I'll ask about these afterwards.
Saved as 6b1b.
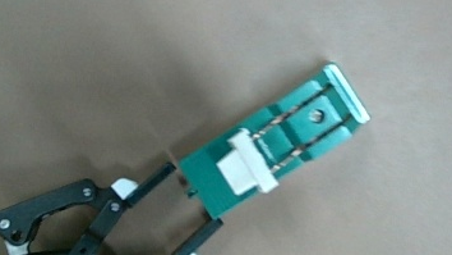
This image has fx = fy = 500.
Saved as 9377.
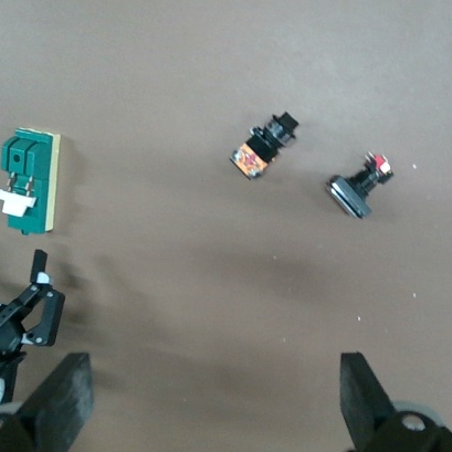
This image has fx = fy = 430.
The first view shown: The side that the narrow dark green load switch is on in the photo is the right.
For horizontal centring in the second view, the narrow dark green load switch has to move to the right.
